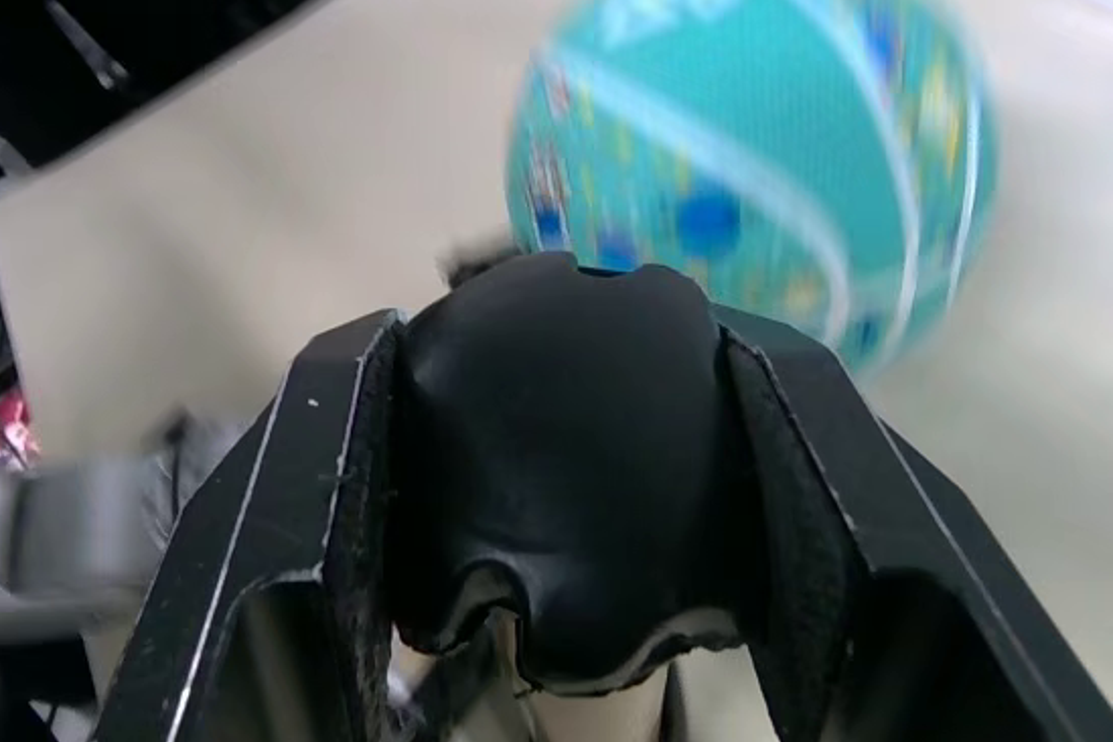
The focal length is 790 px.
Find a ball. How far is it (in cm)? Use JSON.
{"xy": [755, 116], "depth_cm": 23.2}
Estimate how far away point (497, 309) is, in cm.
8.2
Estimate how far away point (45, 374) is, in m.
0.504
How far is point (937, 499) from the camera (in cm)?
6.1
